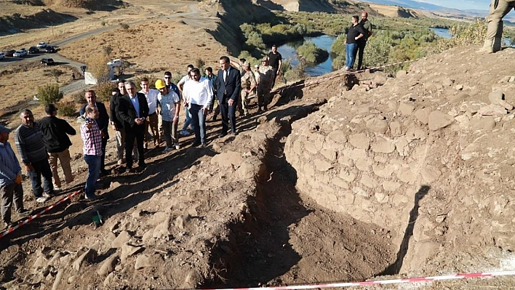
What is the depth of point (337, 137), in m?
6.08
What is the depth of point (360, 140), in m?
5.88
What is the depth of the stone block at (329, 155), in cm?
615.6
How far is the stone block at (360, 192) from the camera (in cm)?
587.9
